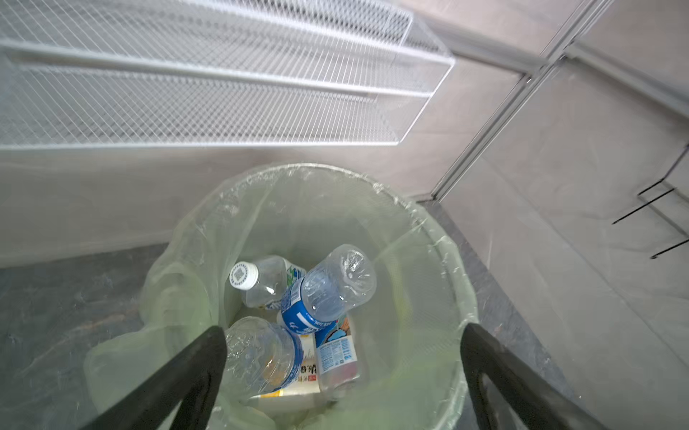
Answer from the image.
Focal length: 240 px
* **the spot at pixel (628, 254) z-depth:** 0.495 m
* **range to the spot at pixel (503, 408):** 0.078 m
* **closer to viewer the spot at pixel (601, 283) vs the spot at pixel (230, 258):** the spot at pixel (230, 258)
